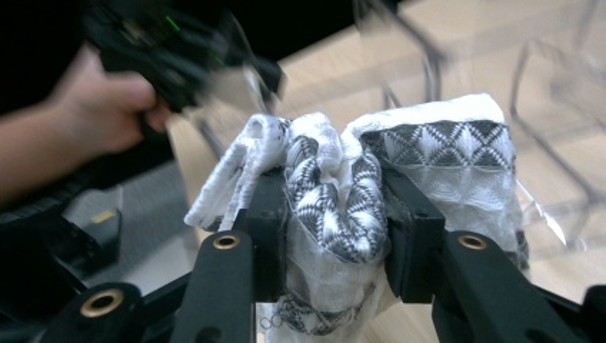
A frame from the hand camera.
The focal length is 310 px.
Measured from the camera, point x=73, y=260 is 1.2m away.
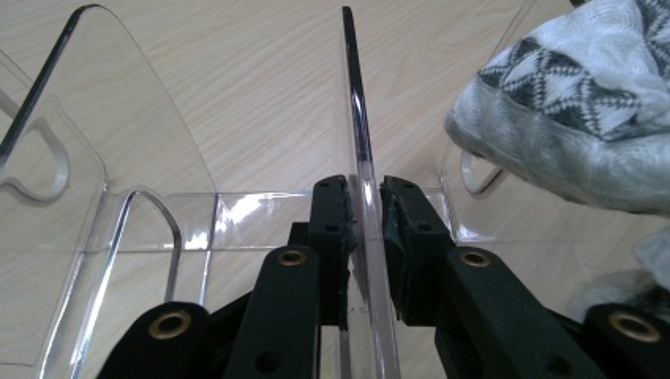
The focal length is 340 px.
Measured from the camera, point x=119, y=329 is 0.2m away.
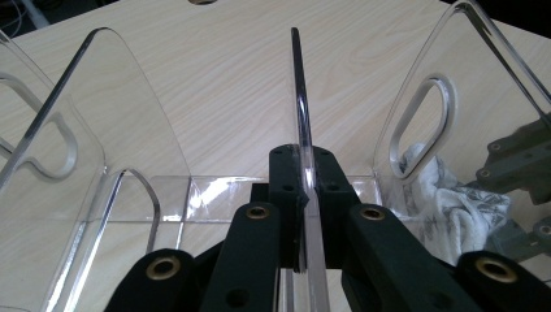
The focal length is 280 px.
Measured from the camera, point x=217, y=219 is 0.2m away.
